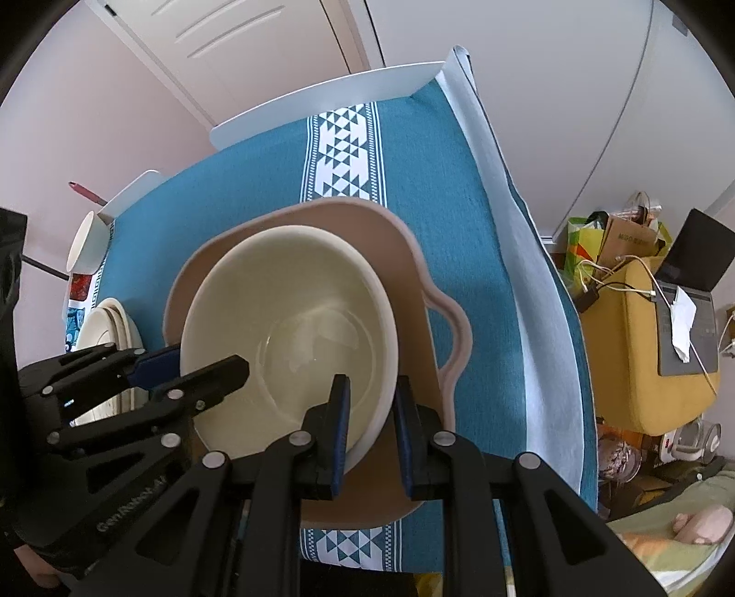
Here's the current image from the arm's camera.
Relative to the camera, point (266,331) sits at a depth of 5.7 in.
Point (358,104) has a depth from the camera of 8.6 in.
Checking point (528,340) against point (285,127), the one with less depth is point (528,340).
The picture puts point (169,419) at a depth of 3.5 in.
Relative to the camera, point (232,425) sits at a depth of 4.9 in.
